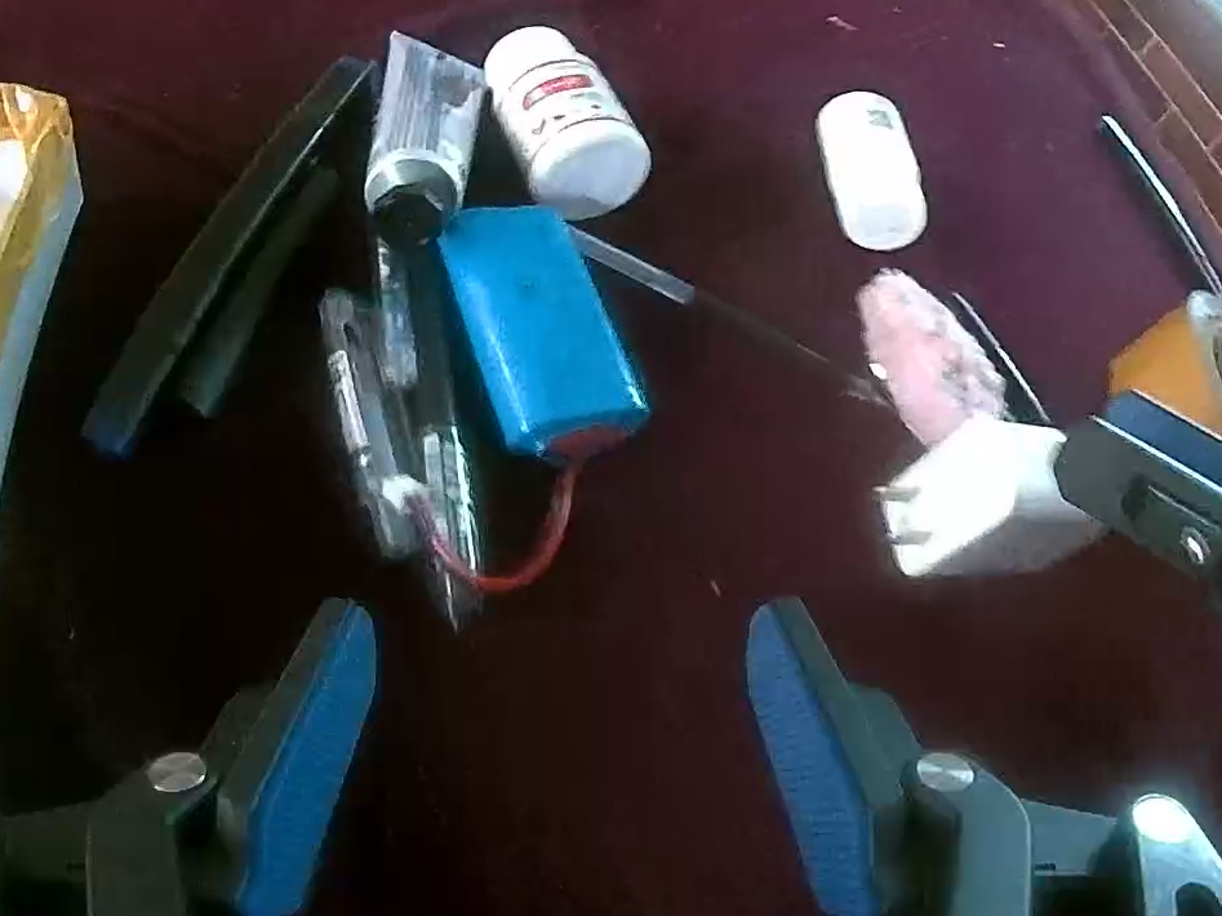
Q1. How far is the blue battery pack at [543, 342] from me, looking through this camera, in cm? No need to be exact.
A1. 18

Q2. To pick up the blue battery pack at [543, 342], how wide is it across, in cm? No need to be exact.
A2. 4

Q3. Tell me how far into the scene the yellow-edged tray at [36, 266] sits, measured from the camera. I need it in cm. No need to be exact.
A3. 15

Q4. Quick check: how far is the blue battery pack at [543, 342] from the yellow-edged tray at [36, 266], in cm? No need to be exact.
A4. 12

